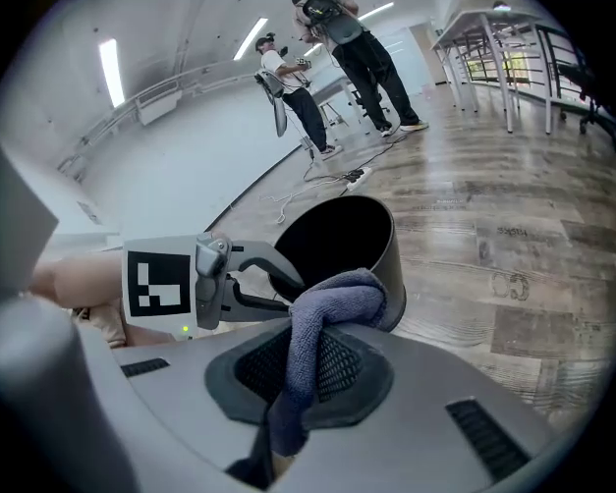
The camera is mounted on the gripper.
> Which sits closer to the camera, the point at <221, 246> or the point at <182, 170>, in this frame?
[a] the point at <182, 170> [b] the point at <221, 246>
[b]
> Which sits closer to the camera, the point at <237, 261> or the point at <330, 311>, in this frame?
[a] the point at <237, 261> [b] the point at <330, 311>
[b]
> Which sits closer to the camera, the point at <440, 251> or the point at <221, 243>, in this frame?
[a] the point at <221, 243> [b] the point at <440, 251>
[a]
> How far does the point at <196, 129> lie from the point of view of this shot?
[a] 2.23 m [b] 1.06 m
[a]
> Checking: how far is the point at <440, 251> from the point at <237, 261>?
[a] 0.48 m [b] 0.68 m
[a]
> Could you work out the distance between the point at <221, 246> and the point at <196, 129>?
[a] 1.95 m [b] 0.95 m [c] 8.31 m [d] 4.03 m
[d]
